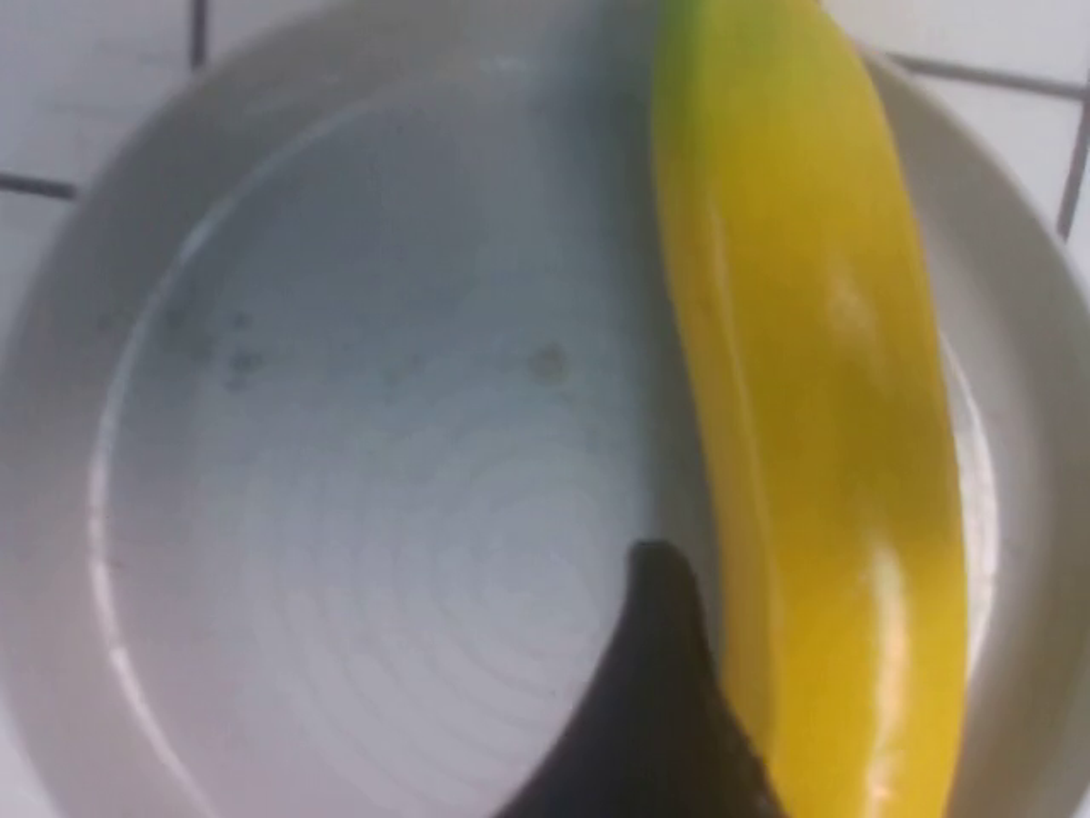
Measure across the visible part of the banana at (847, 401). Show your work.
Physical size: about 3.2 cm
Opposite edges: (701, 422), (942, 389)
Size in the image = sqrt((942 - 701)^2 + (422 - 389)^2) = 243 px
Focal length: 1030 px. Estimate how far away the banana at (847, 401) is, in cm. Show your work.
Depth = focal length * physical size / size in the image = 1030 * 3.2 / 243 = 13.6 cm
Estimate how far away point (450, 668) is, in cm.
18.5
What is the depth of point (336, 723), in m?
0.187
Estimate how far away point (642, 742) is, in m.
0.073
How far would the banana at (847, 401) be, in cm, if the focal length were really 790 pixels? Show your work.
Depth = focal length * physical size / size in the image = 790 * 3.2 / 243 = 10.4 cm
